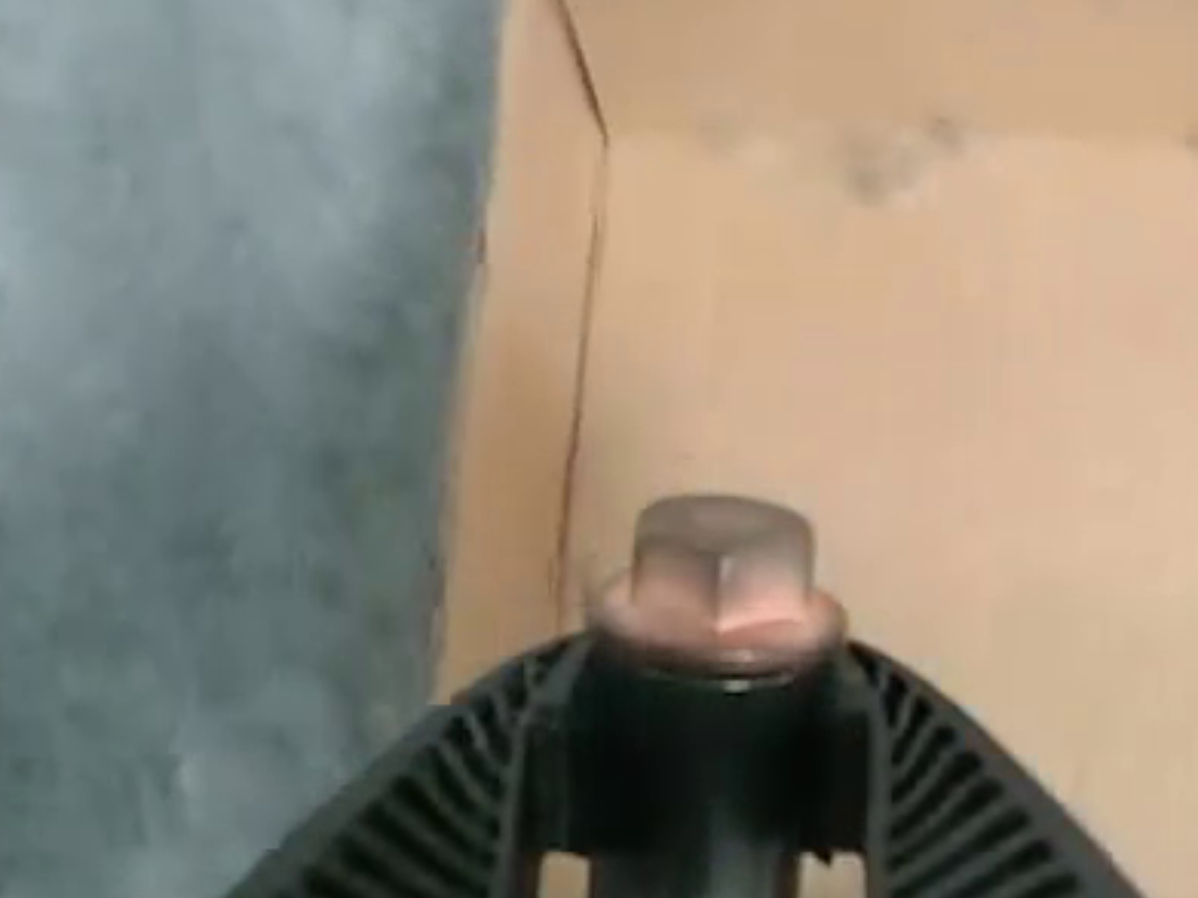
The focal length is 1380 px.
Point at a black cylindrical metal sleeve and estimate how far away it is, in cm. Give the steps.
Position in the image: (706, 761)
Opposite edges: (591, 851), (799, 871)
Size in pixels = sqrt((799 - 591)^2 + (871 - 851)^2) = 209 px
Physical size ≈ 1.7 cm
Depth = focal length * physical size / size in pixels = 1380 * 1.7 / 209 = 11.2 cm
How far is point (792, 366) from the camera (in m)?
0.207
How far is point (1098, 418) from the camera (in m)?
0.201
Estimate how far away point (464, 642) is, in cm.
16.5
